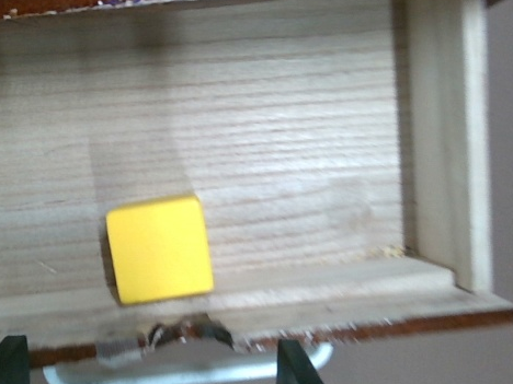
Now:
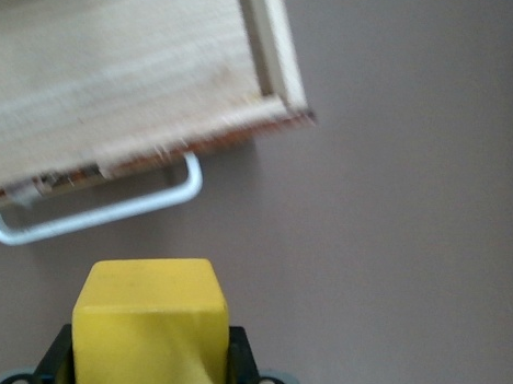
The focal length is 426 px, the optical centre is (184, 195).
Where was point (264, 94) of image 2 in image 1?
[408, 250]
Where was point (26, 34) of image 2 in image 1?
[135, 127]
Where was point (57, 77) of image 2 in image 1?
[162, 185]
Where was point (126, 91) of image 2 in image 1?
[245, 217]
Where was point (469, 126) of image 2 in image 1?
out of view
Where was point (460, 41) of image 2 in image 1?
out of view
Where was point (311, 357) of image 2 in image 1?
out of view
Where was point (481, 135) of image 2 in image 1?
out of view
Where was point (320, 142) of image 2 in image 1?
hidden
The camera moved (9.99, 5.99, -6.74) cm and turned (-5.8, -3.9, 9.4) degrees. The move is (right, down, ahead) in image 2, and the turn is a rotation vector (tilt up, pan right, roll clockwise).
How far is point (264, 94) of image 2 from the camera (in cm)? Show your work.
Same point in image 1: (408, 250)
Lens distortion: small
Corrected for the turn = (408, 250) rotated by (5.8, 3.9, -9.4) degrees = (448, 167)
Shift in x = 448 - 264 = 184 px
Pixels from centre = 448 - 184 = 264 px
Depth = (focal length × move right - pixels from centre × move ahead) / shift = (426 × 9.99 - 264 × (-6.74)) / 184 = (4255.74 - (-1779.36)) / 184 = 6035.1 / 184 = 32.8 cm
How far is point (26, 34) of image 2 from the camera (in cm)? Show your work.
Same point in image 1: (135, 127)
Lens distortion: small
Corrected for the turn = (135, 127) rotated by (5.8, 3.9, -9.4) degrees = (149, 89)
Shift in x = 149 - 26 = 123 px
Pixels from centre = 149 - 184 = -35 px
Depth = (focal length × move right - pixels from centre × move ahead) / shift = (426 × 9.99 - (-35) × (-6.74)) / 123 = (4255.74 - 235.9) / 123 = 4019.84 / 123 = 32.7 cm
